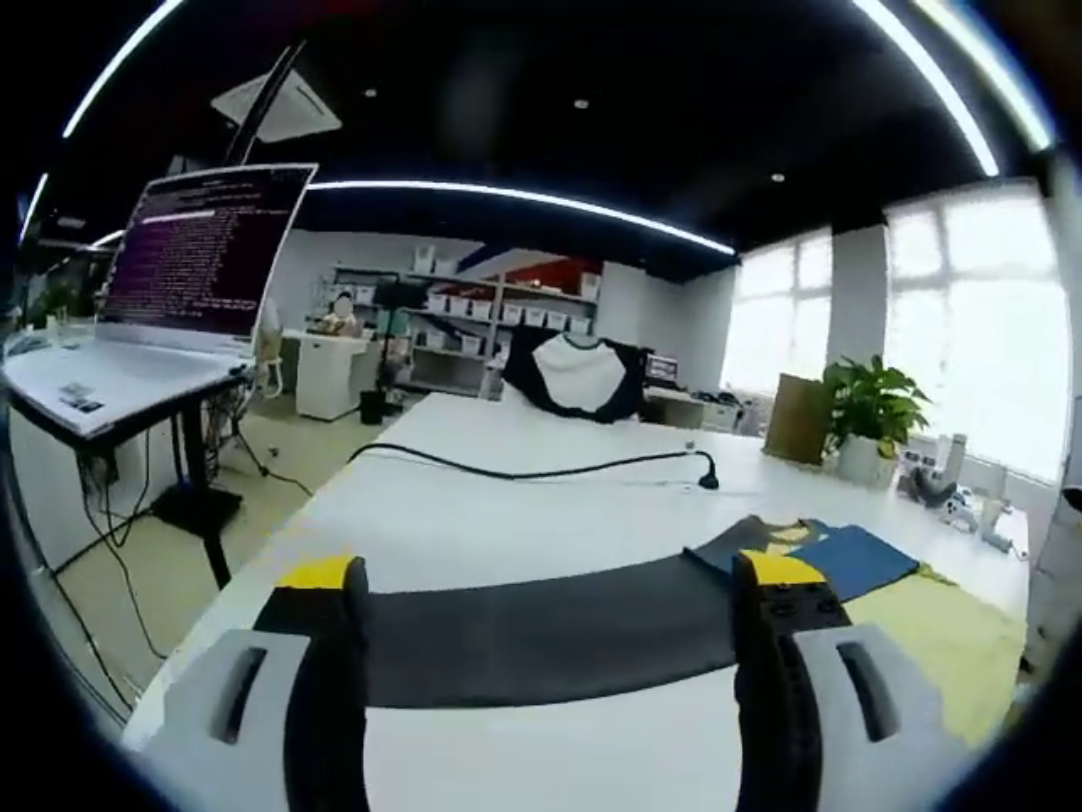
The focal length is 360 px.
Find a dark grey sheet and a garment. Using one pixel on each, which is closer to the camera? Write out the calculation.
Dark grey sheet: pixel (636, 626), depth ≈ 20.3 cm
Garment: pixel (572, 376), depth ≈ 114.6 cm
Compare the depths: 20.3 < 114.6
Closer: dark grey sheet
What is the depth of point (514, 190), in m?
3.270
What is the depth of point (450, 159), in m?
2.863
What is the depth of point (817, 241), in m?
2.528
